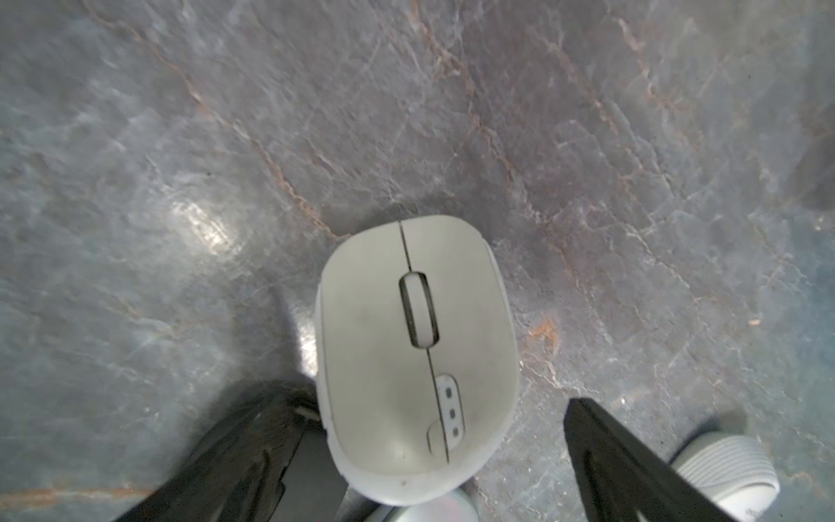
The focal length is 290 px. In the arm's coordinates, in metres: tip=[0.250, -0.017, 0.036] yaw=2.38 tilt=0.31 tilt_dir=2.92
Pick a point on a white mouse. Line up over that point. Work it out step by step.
White mouse: pixel (415, 339)
Going straight down, the gripper lands at: (421, 417)
Offset right in the image: about -0.002 m
Offset up in the image: about 0.028 m
Image right, in the arm's axes = (cos(yaw), sin(yaw)) = (cos(2.38), sin(2.38)) = (-0.724, 0.690)
Image up, in the arm's axes = (-sin(yaw), cos(yaw)) = (-0.690, -0.724)
Move = offset right * image right + offset up * image up = -0.002 * (-0.724, 0.690) + 0.028 * (-0.690, -0.724) = (-0.018, -0.022) m
Target = tip + move = (0.250, -0.017) + (-0.018, -0.022) = (0.232, -0.039) m
Length of the move = sqrt((-0.018)^2 + (-0.022)^2) = 0.028 m
Lined up before moving (within 0.02 m)? 0.028 >= 0.02, so no
